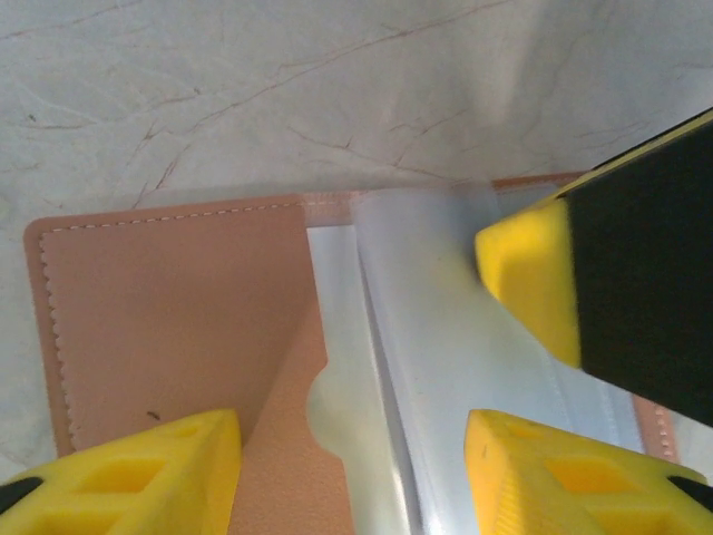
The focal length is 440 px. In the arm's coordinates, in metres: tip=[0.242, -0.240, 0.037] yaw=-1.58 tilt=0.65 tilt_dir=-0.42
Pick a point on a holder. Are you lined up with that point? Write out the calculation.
Holder: pixel (167, 324)
Going straight down, the gripper lands at: (332, 417)
Error right in the picture ≈ -0.040 m
Error up in the picture ≈ 0.024 m
Picture right, in the arm's axes = (cos(yaw), sin(yaw)) = (cos(-1.58), sin(-1.58)) = (-0.009, -1.000)
Picture up, in the arm's axes = (-sin(yaw), cos(yaw)) = (1.000, -0.009)
Move = error right × picture right + error up × picture up = -0.040 × (-0.009, -1.000) + 0.024 × (1.000, -0.009) = (0.024, 0.040) m
Target = tip + move = (0.242, -0.240) + (0.024, 0.040) = (0.266, -0.200) m
Length of the move = √(0.024² + 0.040²) = 0.047 m
Lined up (within 0.02 m)? 0.047 ≥ 0.02, so no
